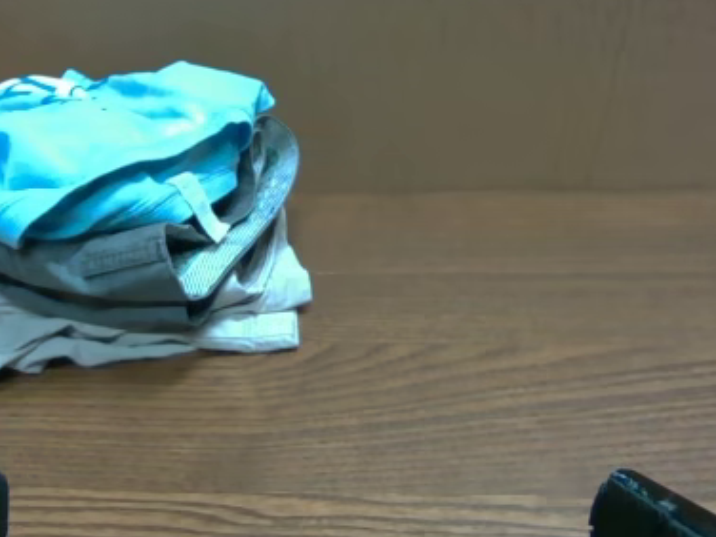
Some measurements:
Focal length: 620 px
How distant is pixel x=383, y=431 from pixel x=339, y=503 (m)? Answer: 0.053
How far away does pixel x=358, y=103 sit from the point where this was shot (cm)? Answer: 57.3
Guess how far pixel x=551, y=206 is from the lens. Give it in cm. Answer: 58.7
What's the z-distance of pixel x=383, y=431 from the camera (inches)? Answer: 13.2
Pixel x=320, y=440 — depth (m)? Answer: 0.329
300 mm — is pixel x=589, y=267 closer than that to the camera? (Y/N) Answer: N
